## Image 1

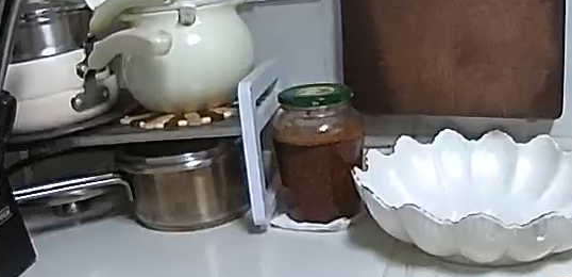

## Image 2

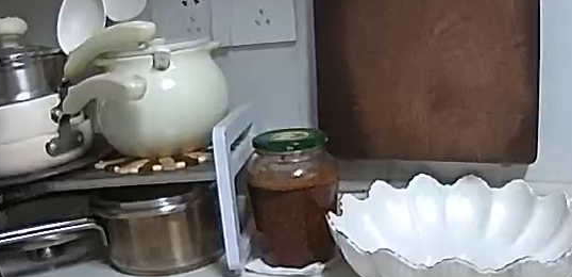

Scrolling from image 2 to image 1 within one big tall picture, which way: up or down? down
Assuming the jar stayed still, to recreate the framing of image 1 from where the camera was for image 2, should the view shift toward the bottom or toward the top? toward the bottom
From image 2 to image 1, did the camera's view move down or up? down
